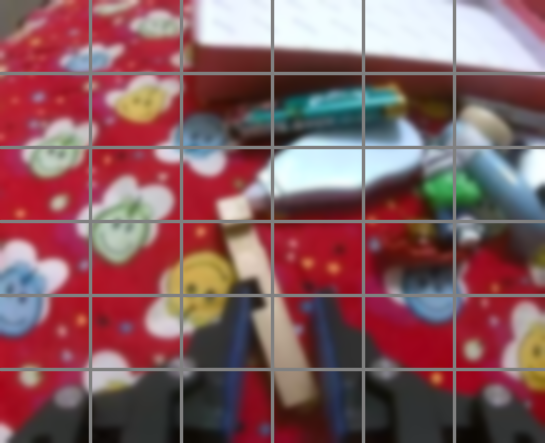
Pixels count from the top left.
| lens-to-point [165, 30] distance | 21 centimetres |
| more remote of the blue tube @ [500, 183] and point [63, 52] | Point [63, 52] |
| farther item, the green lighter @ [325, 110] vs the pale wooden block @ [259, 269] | The green lighter |
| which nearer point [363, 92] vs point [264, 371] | Point [264, 371] |
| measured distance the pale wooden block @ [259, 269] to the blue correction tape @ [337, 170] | 5 centimetres |
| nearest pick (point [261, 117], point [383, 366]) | Point [383, 366] |
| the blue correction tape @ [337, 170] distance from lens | 15 centimetres |
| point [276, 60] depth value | 16 centimetres |
